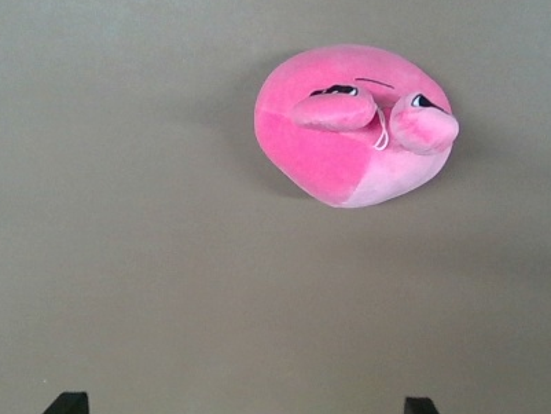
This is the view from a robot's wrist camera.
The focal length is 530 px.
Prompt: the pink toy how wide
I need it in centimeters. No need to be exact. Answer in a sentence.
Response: I'd estimate 17 centimetres.

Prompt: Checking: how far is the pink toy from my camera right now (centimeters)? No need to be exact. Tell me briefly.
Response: Approximately 39 centimetres.

